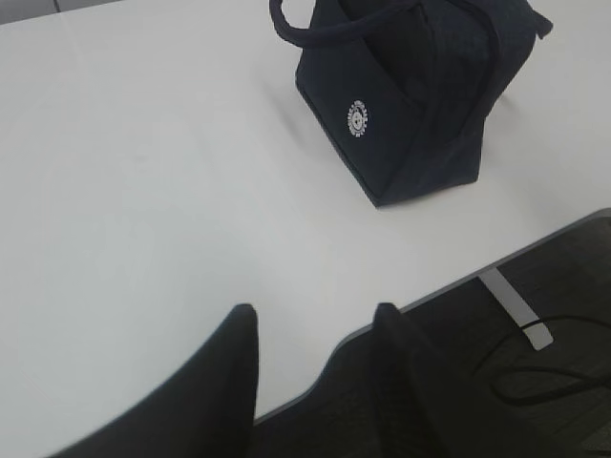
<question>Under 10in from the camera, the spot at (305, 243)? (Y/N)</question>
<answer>N</answer>
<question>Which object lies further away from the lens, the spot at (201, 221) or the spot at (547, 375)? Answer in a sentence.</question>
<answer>The spot at (547, 375), it's more distant.</answer>
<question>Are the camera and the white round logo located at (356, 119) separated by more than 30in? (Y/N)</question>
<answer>N</answer>
